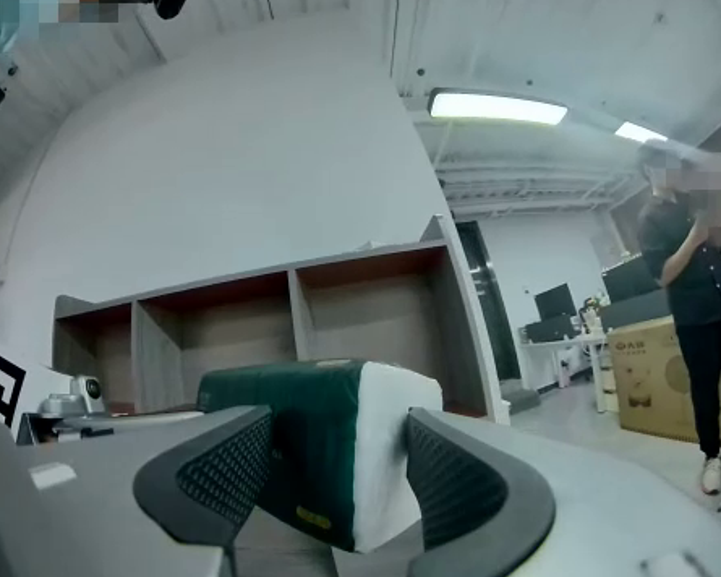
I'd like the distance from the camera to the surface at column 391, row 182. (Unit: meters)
0.573 m
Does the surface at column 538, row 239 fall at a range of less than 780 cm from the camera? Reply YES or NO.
YES
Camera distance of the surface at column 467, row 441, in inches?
2.5 in
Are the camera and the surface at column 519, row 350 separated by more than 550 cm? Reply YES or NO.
NO
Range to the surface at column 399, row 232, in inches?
21.0 in
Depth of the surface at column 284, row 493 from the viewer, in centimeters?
8.6 cm
